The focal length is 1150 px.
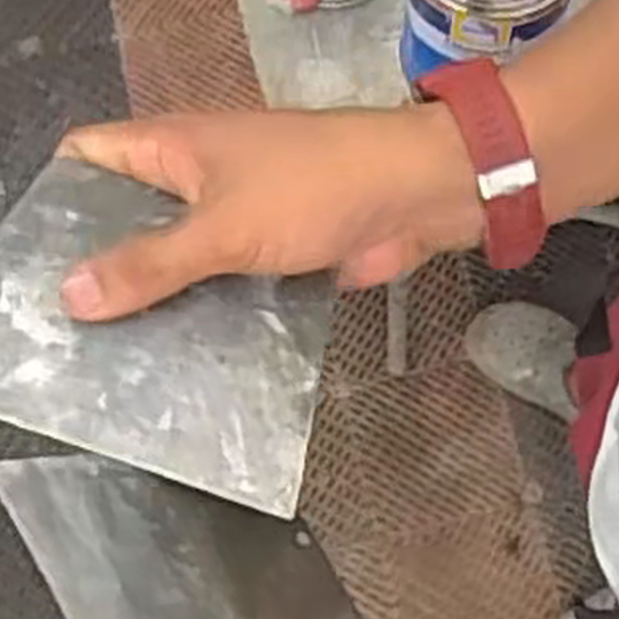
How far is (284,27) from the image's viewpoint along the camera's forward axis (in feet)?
3.964

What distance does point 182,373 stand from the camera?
1.380 feet

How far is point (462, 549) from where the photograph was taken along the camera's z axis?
145.7 cm

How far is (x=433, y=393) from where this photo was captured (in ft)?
4.985

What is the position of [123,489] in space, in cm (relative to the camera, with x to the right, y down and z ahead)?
(-6.1, 6.0, 40.2)

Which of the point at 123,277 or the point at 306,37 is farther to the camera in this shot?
the point at 306,37

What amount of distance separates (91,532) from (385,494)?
3.718 feet

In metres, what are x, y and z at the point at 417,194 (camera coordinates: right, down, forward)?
(0.038, -0.040, 0.401)

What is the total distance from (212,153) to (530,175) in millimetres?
113

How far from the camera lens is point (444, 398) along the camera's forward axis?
4.976ft

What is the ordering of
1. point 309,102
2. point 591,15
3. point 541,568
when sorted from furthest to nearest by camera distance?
point 541,568
point 309,102
point 591,15

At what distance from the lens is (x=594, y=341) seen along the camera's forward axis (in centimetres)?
73.8

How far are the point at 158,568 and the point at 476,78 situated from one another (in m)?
0.198

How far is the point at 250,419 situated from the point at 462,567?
109.5cm

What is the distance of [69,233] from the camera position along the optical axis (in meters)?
0.438

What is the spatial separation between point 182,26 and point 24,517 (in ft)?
4.655

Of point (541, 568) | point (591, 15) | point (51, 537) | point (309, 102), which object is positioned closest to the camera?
point (51, 537)

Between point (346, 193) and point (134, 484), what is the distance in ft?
0.400

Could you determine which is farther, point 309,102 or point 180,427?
point 309,102

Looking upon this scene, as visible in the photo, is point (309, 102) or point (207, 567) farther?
point (309, 102)

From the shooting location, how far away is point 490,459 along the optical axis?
1.493 metres

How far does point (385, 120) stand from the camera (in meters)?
0.408

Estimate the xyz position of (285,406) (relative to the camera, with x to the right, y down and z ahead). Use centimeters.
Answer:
(-0.8, 3.4, 41.6)
